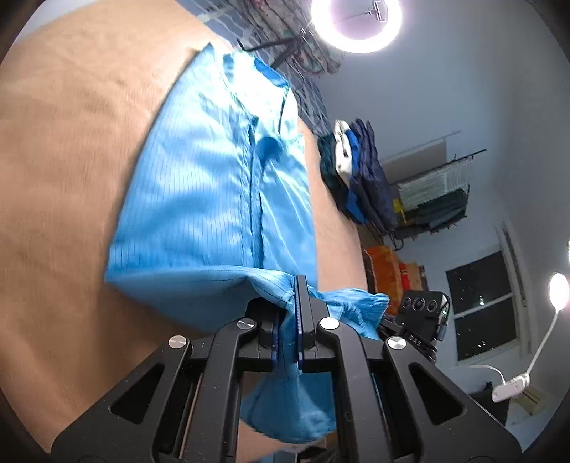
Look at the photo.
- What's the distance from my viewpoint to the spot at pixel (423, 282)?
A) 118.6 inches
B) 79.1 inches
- B) 79.1 inches
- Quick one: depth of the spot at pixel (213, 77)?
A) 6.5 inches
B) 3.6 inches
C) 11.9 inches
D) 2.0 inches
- C) 11.9 inches
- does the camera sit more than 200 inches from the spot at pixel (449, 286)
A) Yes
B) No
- B) No
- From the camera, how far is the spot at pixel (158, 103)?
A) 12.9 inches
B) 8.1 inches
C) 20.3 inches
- B) 8.1 inches
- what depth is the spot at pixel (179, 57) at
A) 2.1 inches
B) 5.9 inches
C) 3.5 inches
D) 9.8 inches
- D) 9.8 inches
